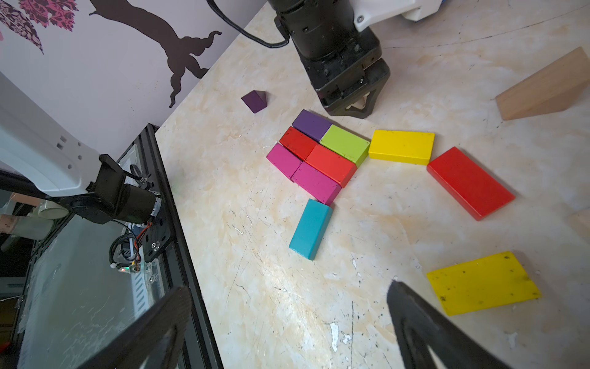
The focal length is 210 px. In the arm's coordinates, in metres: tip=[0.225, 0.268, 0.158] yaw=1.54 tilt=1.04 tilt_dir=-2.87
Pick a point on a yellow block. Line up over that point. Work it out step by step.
Yellow block: at (488, 282)
Going straight down, the gripper lands at: (354, 299)
Gap right in the image ≈ 0.107 m
Gap up in the image ≈ 0.010 m
Image right, in the arm's axes = (cos(yaw), sin(yaw)) = (cos(1.54), sin(1.54)) = (0.031, 1.000)
Image up, in the arm's axes = (-sin(yaw), cos(yaw)) = (-1.000, 0.031)
Move = gap right × image right + gap up × image up = 0.107 × (0.031, 1.000) + 0.010 × (-1.000, 0.031) = (-0.007, 0.107) m
Target = tip + move = (0.225, 0.268) + (-0.007, 0.107) = (0.218, 0.375) m
Length of the move = √((-0.007)² + 0.107²) = 0.107 m
Already lined up (within 0.02 m)? 0.107 ≥ 0.02, so no
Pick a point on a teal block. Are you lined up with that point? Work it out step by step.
Teal block: at (306, 240)
Going straight down, the gripper lands at: (354, 299)
Gap right in the image ≈ -0.044 m
Gap up in the image ≈ 0.056 m
Image right, in the arm's axes = (cos(yaw), sin(yaw)) = (cos(1.54), sin(1.54)) = (0.031, 1.000)
Image up, in the arm's axes = (-sin(yaw), cos(yaw)) = (-1.000, 0.031)
Move = gap right × image right + gap up × image up = -0.044 × (0.031, 1.000) + 0.056 × (-1.000, 0.031) = (-0.057, -0.042) m
Target = tip + move = (0.225, 0.268) + (-0.057, -0.042) = (0.168, 0.226) m
Length of the move = √((-0.057)² + (-0.042)²) = 0.071 m
Lined up (within 0.02 m)? 0.071 ≥ 0.02, so no
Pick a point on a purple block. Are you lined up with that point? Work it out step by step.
Purple block: at (310, 123)
Going straight down, the gripper lands at: (354, 299)
Gap right in the image ≈ -0.028 m
Gap up in the image ≈ 0.210 m
Image right, in the arm's axes = (cos(yaw), sin(yaw)) = (cos(1.54), sin(1.54)) = (0.031, 1.000)
Image up, in the arm's axes = (-sin(yaw), cos(yaw)) = (-1.000, 0.031)
Move = gap right × image right + gap up × image up = -0.028 × (0.031, 1.000) + 0.210 × (-1.000, 0.031) = (-0.211, -0.021) m
Target = tip + move = (0.225, 0.268) + (-0.211, -0.021) = (0.014, 0.247) m
Length of the move = √((-0.211)² + (-0.021)²) = 0.212 m
Lined up (within 0.02 m)? 0.212 ≥ 0.02, so no
